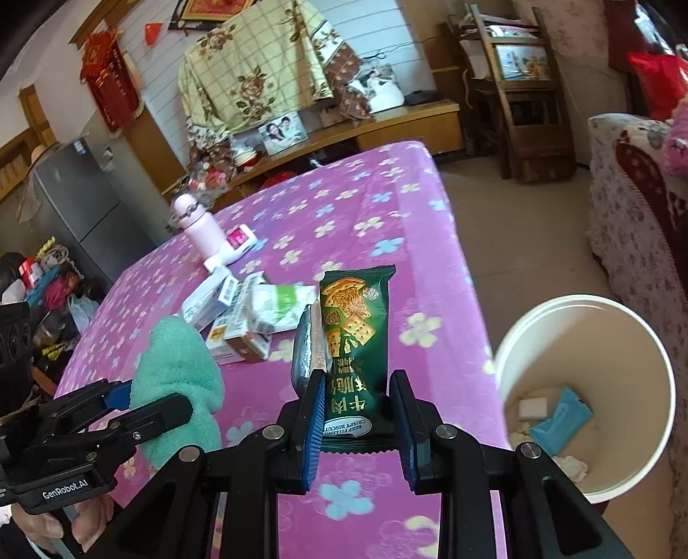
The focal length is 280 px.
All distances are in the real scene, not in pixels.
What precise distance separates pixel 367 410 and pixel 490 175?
1.517 meters

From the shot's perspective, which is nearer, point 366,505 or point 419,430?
point 419,430

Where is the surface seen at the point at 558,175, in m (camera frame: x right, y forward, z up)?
(1.031, 1.007, 0.545)

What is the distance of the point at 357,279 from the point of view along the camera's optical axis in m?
0.129

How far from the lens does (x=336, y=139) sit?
1.330 meters

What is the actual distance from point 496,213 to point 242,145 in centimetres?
144.9

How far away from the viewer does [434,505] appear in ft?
0.454

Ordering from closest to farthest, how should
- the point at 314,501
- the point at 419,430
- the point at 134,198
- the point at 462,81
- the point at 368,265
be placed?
1. the point at 419,430
2. the point at 314,501
3. the point at 368,265
4. the point at 462,81
5. the point at 134,198

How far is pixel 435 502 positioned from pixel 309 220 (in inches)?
18.94

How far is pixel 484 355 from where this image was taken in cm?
21.1

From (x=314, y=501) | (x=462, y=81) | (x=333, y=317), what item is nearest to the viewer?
(x=333, y=317)

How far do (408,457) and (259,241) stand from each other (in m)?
0.537

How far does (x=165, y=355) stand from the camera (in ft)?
0.465

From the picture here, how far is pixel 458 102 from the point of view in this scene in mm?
1304

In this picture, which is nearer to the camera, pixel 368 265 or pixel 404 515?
pixel 404 515

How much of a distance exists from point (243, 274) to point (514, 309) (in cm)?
71.1

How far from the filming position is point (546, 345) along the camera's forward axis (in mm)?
338

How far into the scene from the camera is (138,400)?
0.123m

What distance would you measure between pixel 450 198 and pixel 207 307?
1197 mm

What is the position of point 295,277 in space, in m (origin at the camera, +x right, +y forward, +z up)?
(-0.070, 0.402, 0.004)

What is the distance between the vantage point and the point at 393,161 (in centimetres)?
59.8

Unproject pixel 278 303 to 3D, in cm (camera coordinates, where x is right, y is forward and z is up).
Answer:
(-7.0, 29.5, -2.5)

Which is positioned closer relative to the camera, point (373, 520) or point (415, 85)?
point (373, 520)
